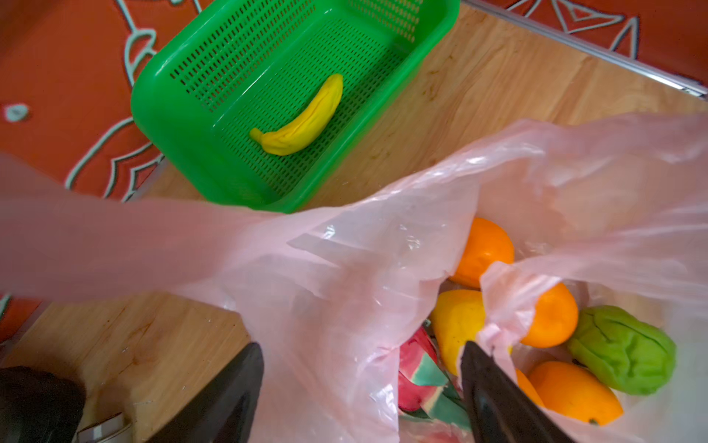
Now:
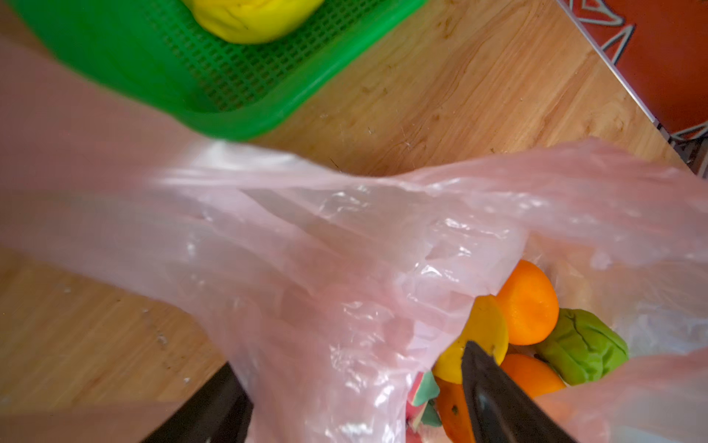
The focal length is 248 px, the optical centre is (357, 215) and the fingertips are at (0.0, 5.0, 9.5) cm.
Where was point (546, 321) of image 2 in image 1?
[562, 320]
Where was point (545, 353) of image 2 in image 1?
[572, 353]
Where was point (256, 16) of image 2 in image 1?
[294, 137]
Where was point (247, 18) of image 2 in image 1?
[289, 141]
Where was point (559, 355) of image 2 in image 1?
[581, 352]
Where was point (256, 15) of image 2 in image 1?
[294, 137]
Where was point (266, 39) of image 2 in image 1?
[303, 146]
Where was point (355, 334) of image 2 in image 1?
[348, 326]
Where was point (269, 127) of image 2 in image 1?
[304, 198]
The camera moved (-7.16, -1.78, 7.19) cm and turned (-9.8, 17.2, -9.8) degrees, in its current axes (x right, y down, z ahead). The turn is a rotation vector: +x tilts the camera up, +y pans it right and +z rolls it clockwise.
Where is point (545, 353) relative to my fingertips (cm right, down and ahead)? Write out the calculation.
Same point in image 1: (572, 353)
Lens distortion: small
With the camera's turn undone = (572, 353) rotated by (9.8, -17.2, 9.8) degrees = (440, 306)
Parallax in x = 440 − 545 = -105 px
Pixels from centre = 440 − 357 = 83 px
Depth = (focal length × move right − pixels from centre × move ahead) ÷ parallax = (248 × (-7.16) − 83 × 7.19) ÷ (-105) = (-1775.68 − 596.77) ÷ (-105) = -2372.45 ÷ (-105) = 22.6 cm
Right of the camera ≈ 17.1 cm
Down from the camera ≈ 11.8 cm
From the fingertips = (right, down, depth) − fingertips = (17.1, 11.8, 22.6) − (0.0, 5.0, 9.5) = (17.1, 6.8, 13.1) cm
Between the fingers? no
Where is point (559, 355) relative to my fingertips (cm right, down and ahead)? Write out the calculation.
Same point in image 1: (581, 352)
Lens distortion: small
With the camera's turn undone = (581, 352) rotated by (9.8, -17.2, 9.8) degrees = (446, 305)
Parallax in x = 446 − 559 = -113 px
Pixels from centre = 446 − 357 = 89 px
Depth = (focal length × move right − pixels from centre × move ahead) ÷ parallax = (248 × (-7.16) − 89 × 7.19) ÷ (-113) = (-1775.68 − 639.91) ÷ (-113) = -2415.59 ÷ (-113) = 21.4 cm
Right of the camera ≈ 17.5 cm
Down from the camera ≈ 11.4 cm
From the fingertips = (right, down, depth) − fingertips = (17.5, 11.4, 21.4) − (0.0, 5.0, 9.5) = (17.5, 6.4, 11.9) cm
Between the fingers? no
